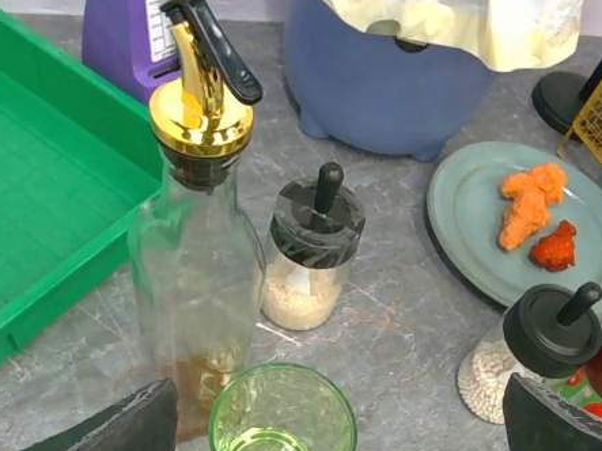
If I push the plate at (465, 200) from its right side, will it move toward the centre or away from the centre of the photo?

toward the centre

Poking the shaker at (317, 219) so it drifts away from the bottle at (197, 257): left or right side, as the camera sees it?

left

Compared with the bottle at (197, 257), does the shaker need the focus ring turned more toward minimum focus?

no

If you reflected this image in a mirror held along its side edge, would the reflection show the shaker to the right or left of the bottle at (197, 257)?

left

Would the bottle at (197, 257) need a longer hook than the shaker to pull it in to the camera?

no

